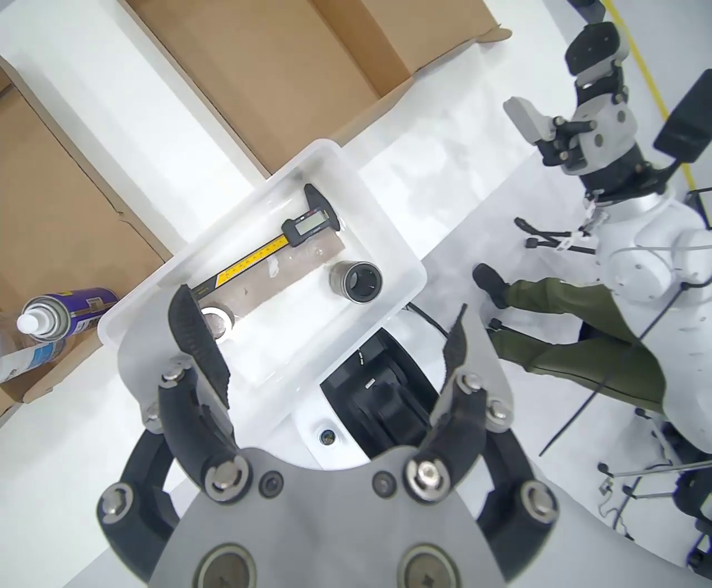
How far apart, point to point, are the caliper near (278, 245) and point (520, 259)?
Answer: Approximately 1456 mm.
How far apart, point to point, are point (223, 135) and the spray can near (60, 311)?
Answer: Approximately 262 mm.
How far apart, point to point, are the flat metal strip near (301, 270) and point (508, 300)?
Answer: Approximately 1210 mm.
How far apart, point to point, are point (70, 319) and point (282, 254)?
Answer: Approximately 229 mm.
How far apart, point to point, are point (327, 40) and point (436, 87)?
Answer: Approximately 174 mm.
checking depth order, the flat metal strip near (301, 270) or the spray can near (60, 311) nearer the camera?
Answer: Looks like the spray can.
